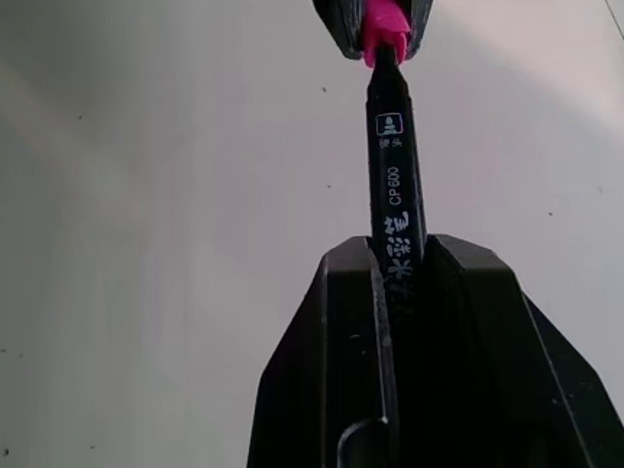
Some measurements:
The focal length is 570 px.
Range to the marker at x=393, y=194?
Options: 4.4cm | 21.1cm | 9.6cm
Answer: 9.6cm
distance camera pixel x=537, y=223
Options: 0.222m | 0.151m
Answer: 0.222m
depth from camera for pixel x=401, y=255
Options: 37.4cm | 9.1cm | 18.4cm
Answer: 9.1cm
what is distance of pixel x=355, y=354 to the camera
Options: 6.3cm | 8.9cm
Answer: 6.3cm
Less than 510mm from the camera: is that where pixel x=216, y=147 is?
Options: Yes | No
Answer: Yes
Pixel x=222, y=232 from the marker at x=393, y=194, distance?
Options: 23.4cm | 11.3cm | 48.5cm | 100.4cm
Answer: 11.3cm
